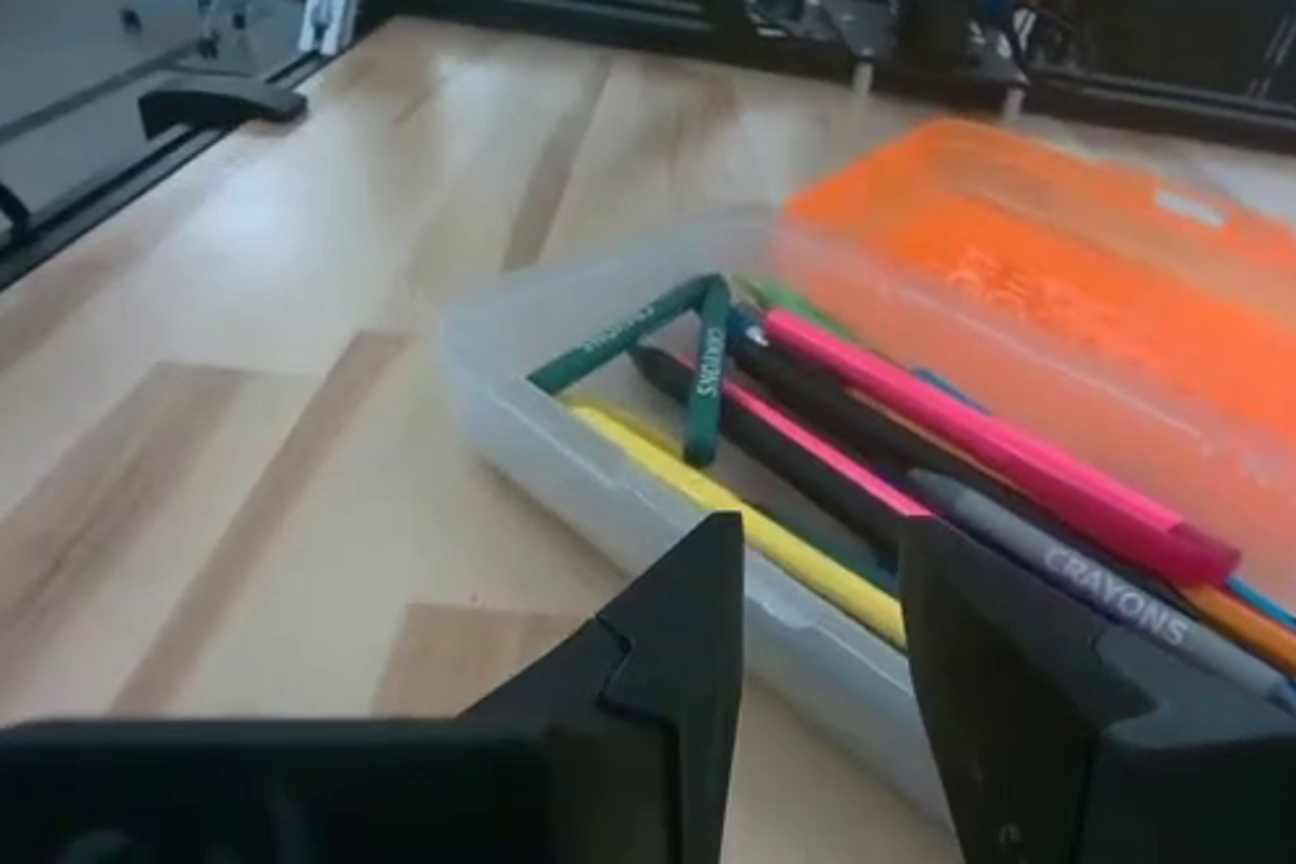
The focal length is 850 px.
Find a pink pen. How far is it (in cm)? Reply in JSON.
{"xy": [1125, 521], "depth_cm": 19.2}
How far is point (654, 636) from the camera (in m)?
0.072
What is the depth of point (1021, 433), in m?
0.215
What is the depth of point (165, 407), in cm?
21.4
